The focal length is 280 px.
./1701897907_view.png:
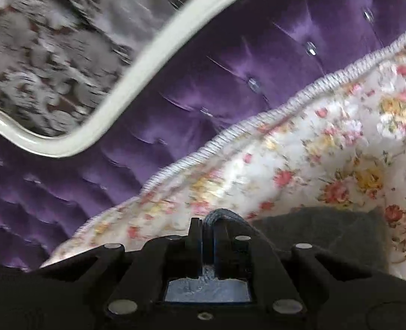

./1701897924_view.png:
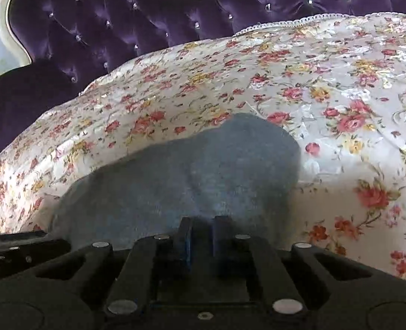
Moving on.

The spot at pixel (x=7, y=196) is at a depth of 438 millimetres.
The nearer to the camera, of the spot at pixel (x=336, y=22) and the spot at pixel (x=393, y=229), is the spot at pixel (x=393, y=229).
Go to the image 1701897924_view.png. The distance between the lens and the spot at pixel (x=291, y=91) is 282 millimetres.
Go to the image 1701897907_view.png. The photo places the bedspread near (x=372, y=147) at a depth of 213 millimetres.
